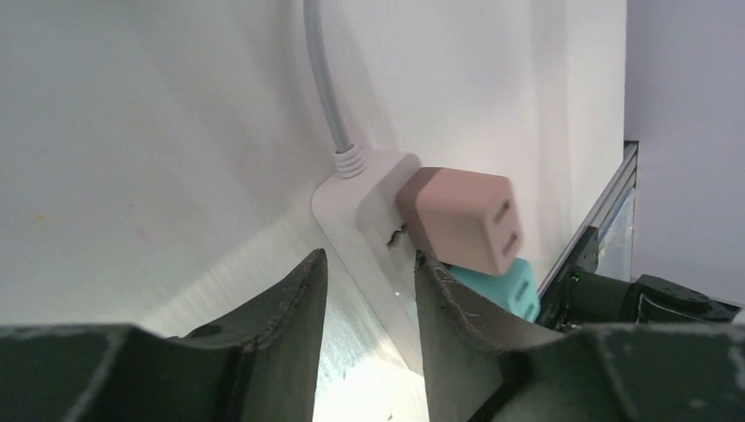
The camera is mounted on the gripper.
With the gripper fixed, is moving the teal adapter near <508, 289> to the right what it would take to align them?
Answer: No.
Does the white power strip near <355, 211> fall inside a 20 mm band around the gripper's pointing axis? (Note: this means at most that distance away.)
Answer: Yes.
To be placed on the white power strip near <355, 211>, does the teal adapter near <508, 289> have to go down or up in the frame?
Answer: up
